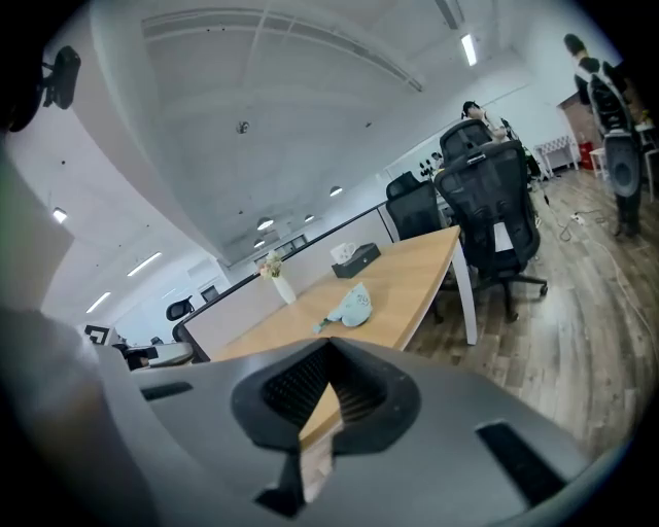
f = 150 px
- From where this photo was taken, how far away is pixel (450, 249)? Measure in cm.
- I'd say 47.8 cm.
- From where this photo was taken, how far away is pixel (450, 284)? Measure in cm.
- I'd say 115.1 cm.
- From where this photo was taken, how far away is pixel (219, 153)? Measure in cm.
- I'd say 223.1 cm.
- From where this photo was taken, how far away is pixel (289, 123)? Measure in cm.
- I'd say 244.2 cm.
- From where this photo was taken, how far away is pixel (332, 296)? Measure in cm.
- I'd say 64.8 cm.
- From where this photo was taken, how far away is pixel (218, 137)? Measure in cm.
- I'd say 189.2 cm.
